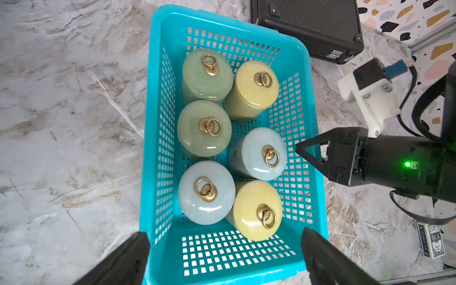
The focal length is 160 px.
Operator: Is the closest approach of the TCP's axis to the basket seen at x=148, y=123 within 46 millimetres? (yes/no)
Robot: no
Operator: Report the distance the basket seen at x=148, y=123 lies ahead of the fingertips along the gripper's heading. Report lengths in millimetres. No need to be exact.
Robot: 117
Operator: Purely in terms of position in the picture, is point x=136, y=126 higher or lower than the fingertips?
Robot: higher
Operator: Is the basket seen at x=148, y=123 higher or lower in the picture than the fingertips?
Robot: higher
